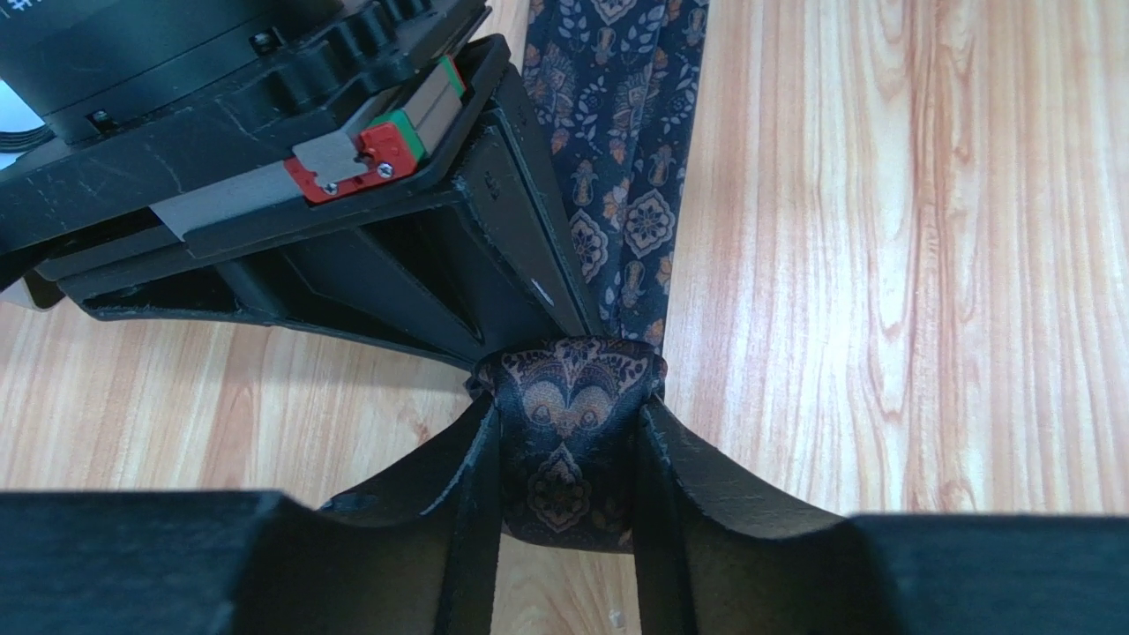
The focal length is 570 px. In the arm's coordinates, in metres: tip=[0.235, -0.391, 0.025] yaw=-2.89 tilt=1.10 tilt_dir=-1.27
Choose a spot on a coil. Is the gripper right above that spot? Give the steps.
Coil: pixel (569, 397)
Spot straight below the gripper: (569, 396)
Offset right in the picture ≈ 0.002 m
Offset up in the picture ≈ -0.003 m
Picture right, in the arm's axes = (cos(yaw), sin(yaw)) = (cos(-2.89), sin(-2.89)) = (-0.969, -0.249)
Picture up, in the arm's axes = (-sin(yaw), cos(yaw)) = (0.249, -0.969)
Move = offset right * picture right + offset up * picture up = 0.002 * (-0.969, -0.249) + (-0.003) * (0.249, -0.969) = (-0.003, 0.002) m
New position = tip + move = (0.235, -0.391) + (-0.003, 0.002) = (0.232, -0.389) m
Length of the move = sqrt((-0.003)^2 + 0.002^2) = 0.004 m
Lined up (within 0.02 m)? 0.004 < 0.02, so yes
